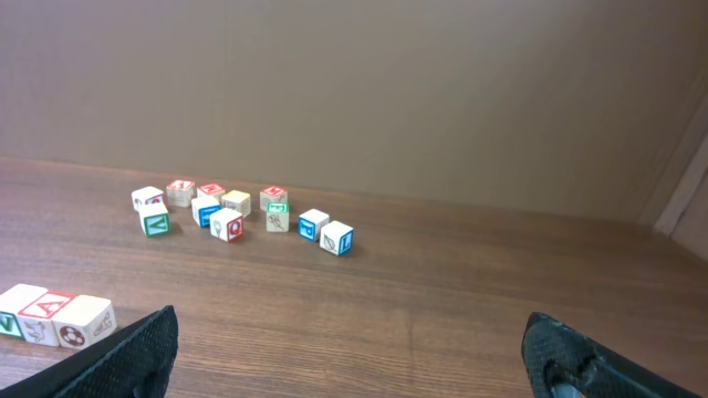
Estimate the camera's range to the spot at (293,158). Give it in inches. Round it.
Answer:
Close to 24 in.
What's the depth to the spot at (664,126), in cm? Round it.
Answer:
57 cm or so.
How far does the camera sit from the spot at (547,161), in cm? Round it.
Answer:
60 cm.
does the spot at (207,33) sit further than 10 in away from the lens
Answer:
Yes
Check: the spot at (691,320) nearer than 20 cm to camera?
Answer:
No
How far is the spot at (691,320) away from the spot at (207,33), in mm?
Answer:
approx 734 mm
